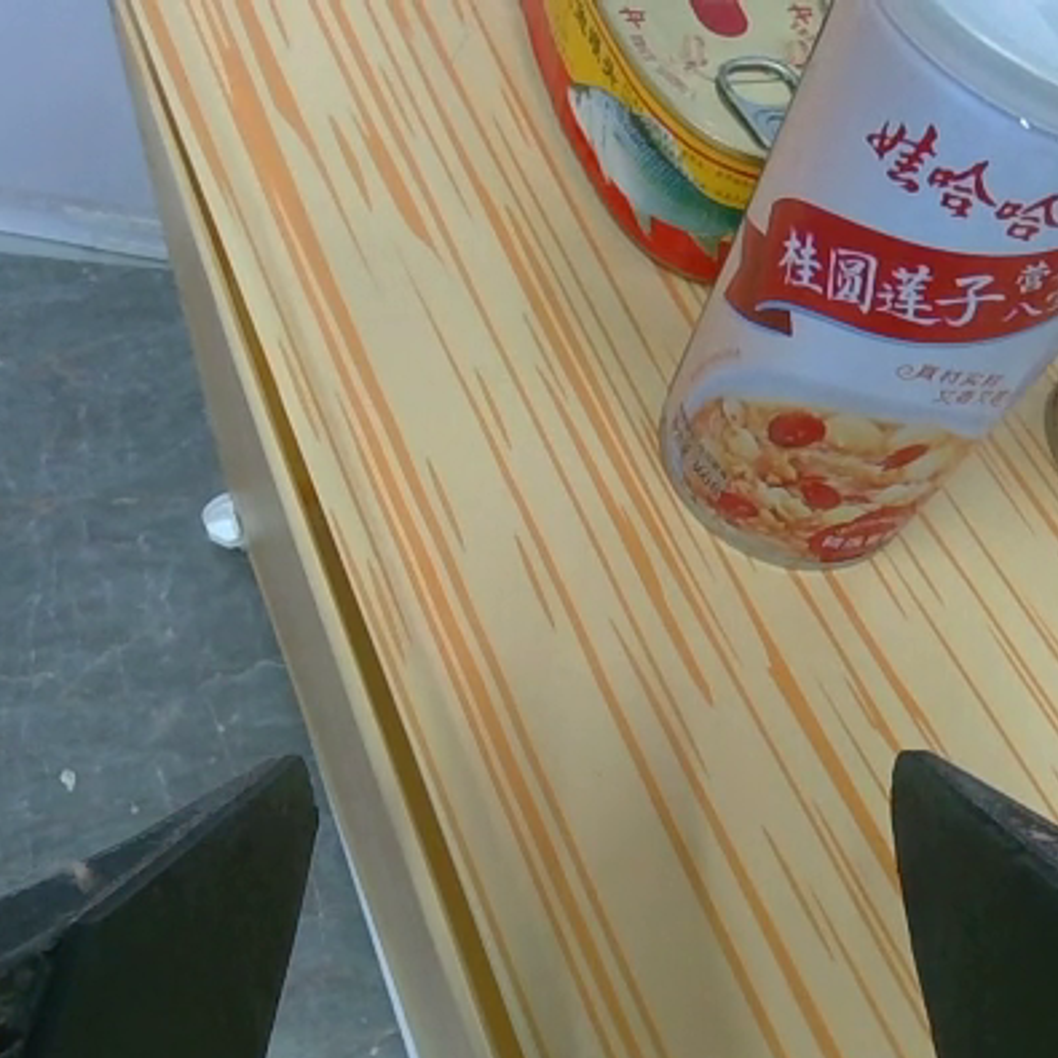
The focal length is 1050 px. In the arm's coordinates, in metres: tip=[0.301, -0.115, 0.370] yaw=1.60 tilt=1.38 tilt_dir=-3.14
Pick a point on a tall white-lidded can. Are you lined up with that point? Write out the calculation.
Tall white-lidded can: pixel (981, 159)
Spot straight below the gripper: (560, 867)
Error right in the picture ≈ 0.047 m
Error up in the picture ≈ 0.075 m
Picture right, in the arm's axes = (cos(yaw), sin(yaw)) = (cos(1.60), sin(1.60)) = (-0.029, 1.000)
Picture up, in the arm's axes = (-sin(yaw), cos(yaw)) = (-1.000, -0.029)
Move = error right × picture right + error up × picture up = 0.047 × (-0.029, 1.000) + 0.075 × (-1.000, -0.029) = (-0.076, 0.045) m
Target = tip + move = (0.301, -0.115) + (-0.076, 0.045) = (0.225, -0.070) m
Distance to move = √((-0.076)² + 0.045²) = 0.088 m
Lined up (within 0.02 m)? 0.088 ≥ 0.02, so no
